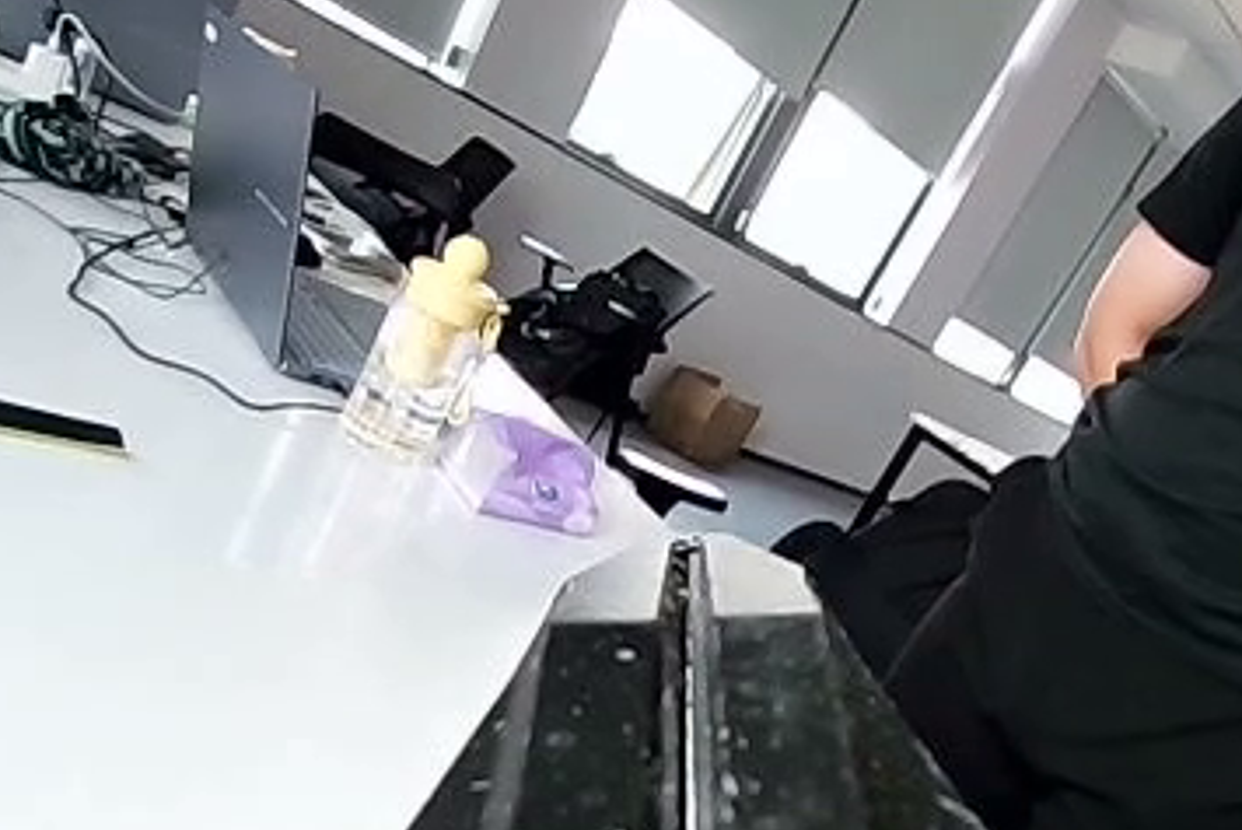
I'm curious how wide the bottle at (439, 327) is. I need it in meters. 0.079 m
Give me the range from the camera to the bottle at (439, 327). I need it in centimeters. 83.6 cm
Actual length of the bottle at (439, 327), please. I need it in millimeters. 180 mm
